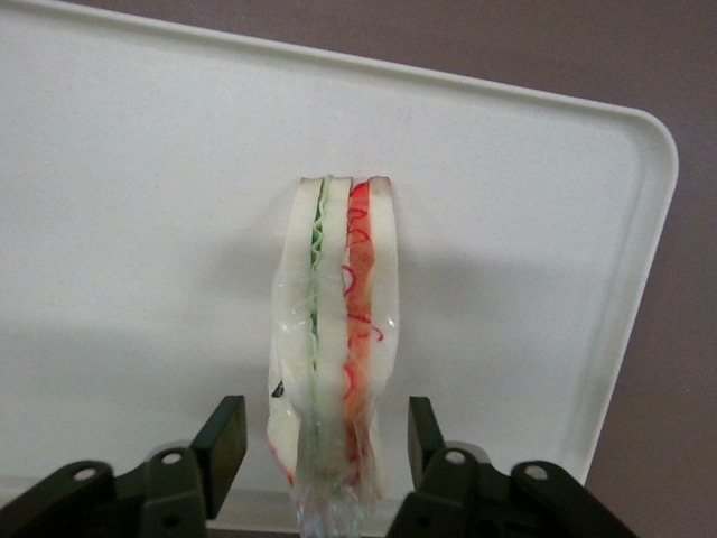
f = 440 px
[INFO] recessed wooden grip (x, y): No recessed wooden grip in this image
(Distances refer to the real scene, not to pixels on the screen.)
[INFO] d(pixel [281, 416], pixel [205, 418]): 3.3 inches
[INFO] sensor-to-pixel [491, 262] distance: 9.6 inches
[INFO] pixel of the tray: [136, 167]
